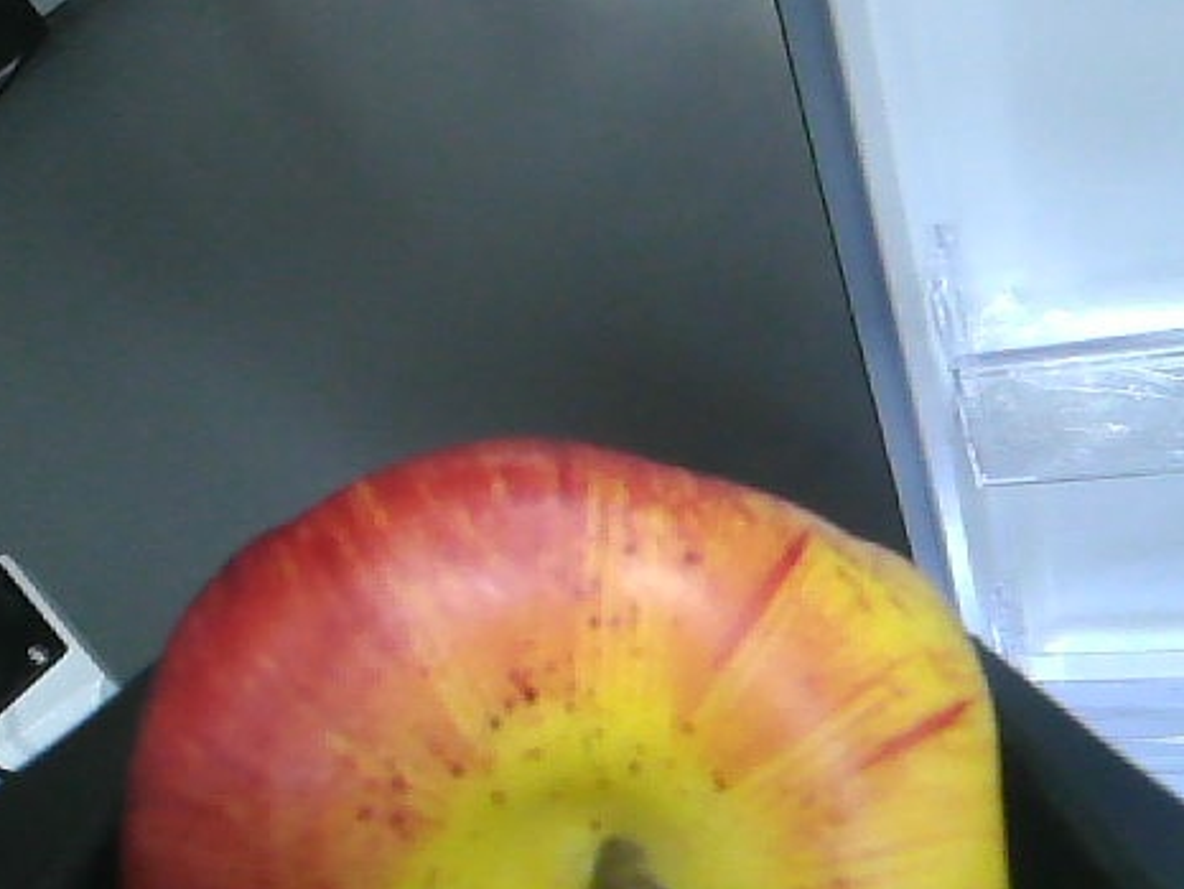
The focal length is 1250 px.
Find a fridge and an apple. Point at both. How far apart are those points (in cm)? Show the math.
Fridge: pixel (1101, 67), depth ≈ 45.4 cm
Apple: pixel (553, 747), depth ≈ 7.9 cm
Difference in the image plane ≈ 23.2 cm
Depth difference = 45.4 - 7.9 = 37.5 cm
Straight-line distance = √(difference in the image plane² + depth difference²) = √(23.2² + 37.5²) = 44.1 cm
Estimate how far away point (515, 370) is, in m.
1.75
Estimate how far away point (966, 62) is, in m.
0.45
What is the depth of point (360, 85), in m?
2.47
